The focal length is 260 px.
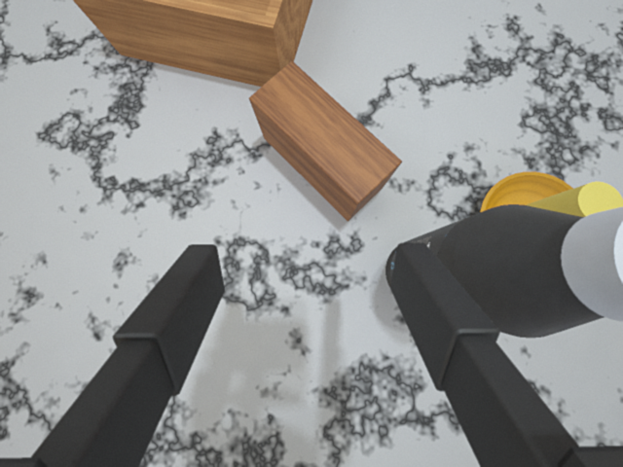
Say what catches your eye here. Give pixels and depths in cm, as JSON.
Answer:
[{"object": "block", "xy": [322, 140], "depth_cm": 17.2}, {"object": "cylinder", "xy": [582, 199], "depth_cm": 15.5}, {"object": "bottle", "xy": [534, 266], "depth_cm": 8.0}]

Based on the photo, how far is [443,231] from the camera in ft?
0.43

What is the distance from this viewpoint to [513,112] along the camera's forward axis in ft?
0.76

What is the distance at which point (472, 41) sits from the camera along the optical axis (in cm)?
24.4

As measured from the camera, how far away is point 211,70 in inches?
9.31

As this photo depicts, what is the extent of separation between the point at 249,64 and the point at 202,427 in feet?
0.94

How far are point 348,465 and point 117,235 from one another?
25.5cm

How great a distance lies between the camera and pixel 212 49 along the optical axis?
0.21 meters

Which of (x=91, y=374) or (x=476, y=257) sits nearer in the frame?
(x=476, y=257)

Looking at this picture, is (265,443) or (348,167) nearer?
(348,167)

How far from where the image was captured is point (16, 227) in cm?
22.4

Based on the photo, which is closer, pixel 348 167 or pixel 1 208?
pixel 348 167

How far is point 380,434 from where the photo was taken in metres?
0.19

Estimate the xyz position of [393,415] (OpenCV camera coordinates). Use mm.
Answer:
(61, 136, 194)

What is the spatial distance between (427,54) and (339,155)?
16.3cm

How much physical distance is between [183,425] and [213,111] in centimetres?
25.9

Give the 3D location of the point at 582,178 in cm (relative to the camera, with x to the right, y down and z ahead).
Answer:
(22.9, -4.6, 22.1)

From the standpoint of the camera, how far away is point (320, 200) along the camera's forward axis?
0.729 feet
